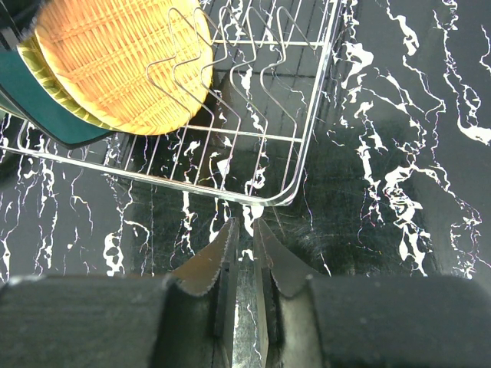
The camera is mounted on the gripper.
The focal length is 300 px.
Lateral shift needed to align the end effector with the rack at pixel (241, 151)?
Left 0.6 cm
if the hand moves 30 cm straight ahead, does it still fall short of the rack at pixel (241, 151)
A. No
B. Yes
A. No
